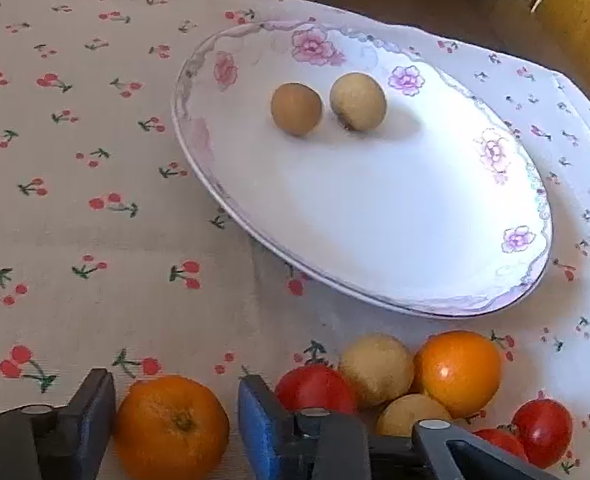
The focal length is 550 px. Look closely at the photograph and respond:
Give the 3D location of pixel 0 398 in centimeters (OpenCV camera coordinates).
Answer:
(-9.0, 5.0, 14.8)

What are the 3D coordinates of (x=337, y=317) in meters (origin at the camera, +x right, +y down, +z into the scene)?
(0.017, 0.030, 0.215)

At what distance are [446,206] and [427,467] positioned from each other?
0.198m

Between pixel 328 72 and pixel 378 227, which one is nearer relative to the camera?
pixel 378 227

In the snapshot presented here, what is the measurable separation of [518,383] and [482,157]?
0.123 meters

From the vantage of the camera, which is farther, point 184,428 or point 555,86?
point 555,86

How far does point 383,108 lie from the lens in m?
0.276

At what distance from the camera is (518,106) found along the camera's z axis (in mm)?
385

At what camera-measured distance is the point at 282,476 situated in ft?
0.335

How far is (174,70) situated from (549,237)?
0.685ft

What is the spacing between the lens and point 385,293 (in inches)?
8.47

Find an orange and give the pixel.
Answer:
(170, 431)

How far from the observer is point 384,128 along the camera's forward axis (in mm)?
292

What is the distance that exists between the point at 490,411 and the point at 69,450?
0.176 m

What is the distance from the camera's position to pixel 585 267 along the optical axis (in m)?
0.291

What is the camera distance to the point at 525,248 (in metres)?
0.238

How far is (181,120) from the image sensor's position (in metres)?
0.206
